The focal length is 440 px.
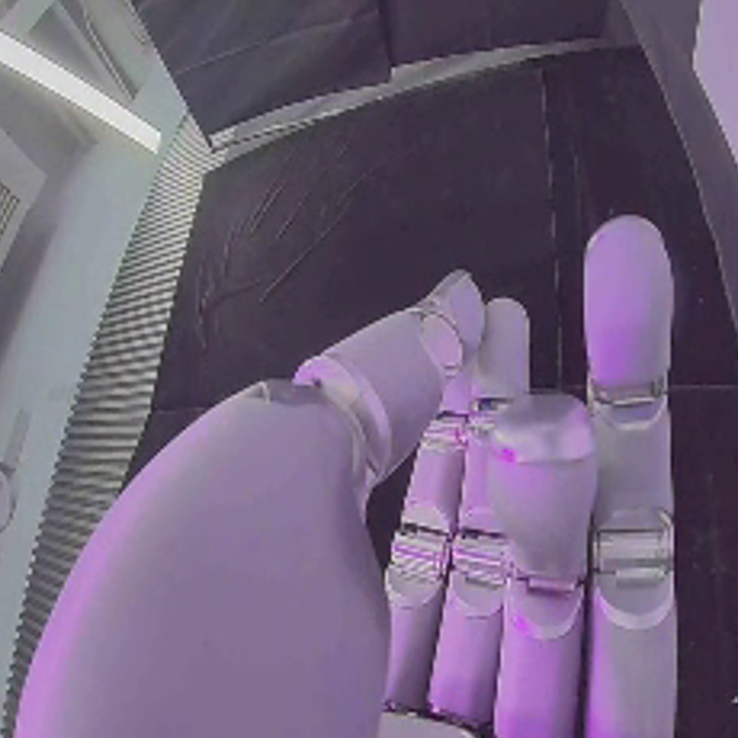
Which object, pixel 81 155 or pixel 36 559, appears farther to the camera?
pixel 81 155

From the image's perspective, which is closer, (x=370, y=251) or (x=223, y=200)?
(x=370, y=251)

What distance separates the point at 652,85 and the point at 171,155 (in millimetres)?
1571

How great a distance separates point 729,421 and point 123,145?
2336 millimetres

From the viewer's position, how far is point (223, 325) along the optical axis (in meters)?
1.04

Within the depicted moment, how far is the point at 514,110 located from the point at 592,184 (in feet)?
0.83

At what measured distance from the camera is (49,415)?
1.27 meters

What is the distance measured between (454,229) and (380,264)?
0.16 metres

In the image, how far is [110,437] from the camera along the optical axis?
42.53 inches

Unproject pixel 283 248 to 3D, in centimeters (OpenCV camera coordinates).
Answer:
(-20.4, -23.8, 104.8)

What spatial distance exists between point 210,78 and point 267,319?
681mm

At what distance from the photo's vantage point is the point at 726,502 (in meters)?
0.53

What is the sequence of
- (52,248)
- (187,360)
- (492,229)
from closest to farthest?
(492,229) < (187,360) < (52,248)

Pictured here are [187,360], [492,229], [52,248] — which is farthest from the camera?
[52,248]

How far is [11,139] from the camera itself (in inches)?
59.43

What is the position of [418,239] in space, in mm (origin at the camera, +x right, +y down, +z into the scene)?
(103, -216, 898)

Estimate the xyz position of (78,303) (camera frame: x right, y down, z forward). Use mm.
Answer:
(-1085, -235, 1435)

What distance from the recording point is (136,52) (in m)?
2.24

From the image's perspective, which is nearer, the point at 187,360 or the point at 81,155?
the point at 187,360

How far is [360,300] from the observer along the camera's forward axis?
895 millimetres

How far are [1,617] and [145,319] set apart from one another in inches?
37.75

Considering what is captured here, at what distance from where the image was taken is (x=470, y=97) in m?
1.01

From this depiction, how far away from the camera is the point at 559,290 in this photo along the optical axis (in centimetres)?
73.7
